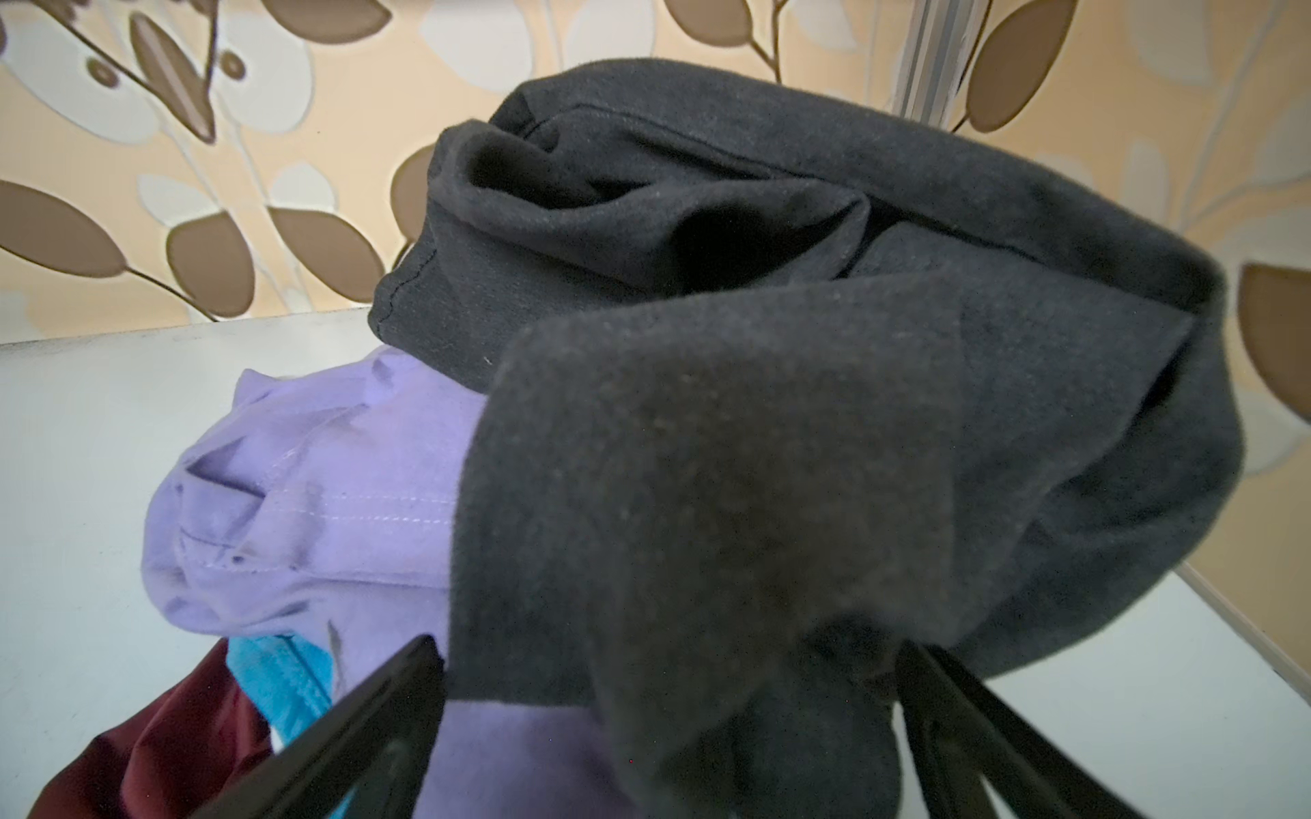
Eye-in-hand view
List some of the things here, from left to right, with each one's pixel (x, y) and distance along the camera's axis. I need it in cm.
1. dark red cloth: [201, 735], 15.9 cm
2. blue cloth: [287, 679], 14.7 cm
3. purple cloth: [320, 508], 14.2 cm

